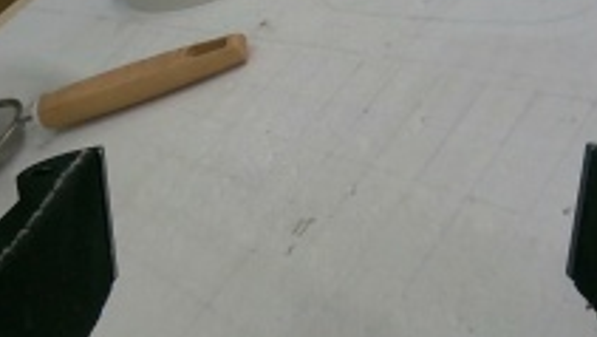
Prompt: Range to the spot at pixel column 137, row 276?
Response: The camera is 22.8cm from the spot at pixel column 137, row 276.

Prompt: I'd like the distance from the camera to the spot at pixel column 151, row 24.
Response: Looks like 38.1cm.

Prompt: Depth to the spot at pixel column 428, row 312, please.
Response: I'd say 17.0cm.

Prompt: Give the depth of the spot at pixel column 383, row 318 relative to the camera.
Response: Estimated at 17.5cm.

